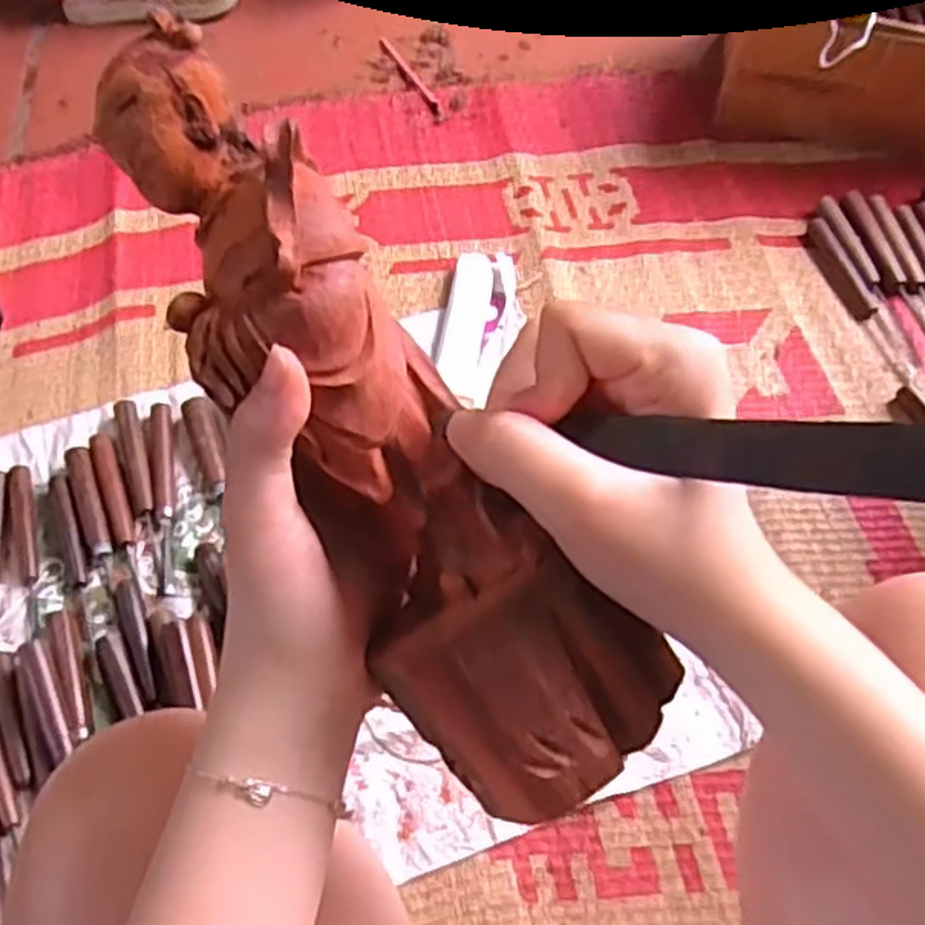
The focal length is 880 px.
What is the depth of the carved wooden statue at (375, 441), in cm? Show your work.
Endpoints: (102, 71), (611, 781)
Physical size ≈ 28.3 cm
Apparent size = sqrt((611 - 102)^2 + (781 - 71)^2) = 874 px
Distance from the camera = focal length * physical size / apparent size = 880 * 28.3 / 874 = 28.5 cm
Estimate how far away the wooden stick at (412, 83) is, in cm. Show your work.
Endpoints: (379, 38), (443, 117)
Physical size ≈ 12.2 cm
Apparent size = sqrt((443 - 379)^2 + (117 - 38)^2) = 102 px
Distance from the camera = focal length * physical size / apparent size = 880 * 12.2 / 102 = 105.3 cm
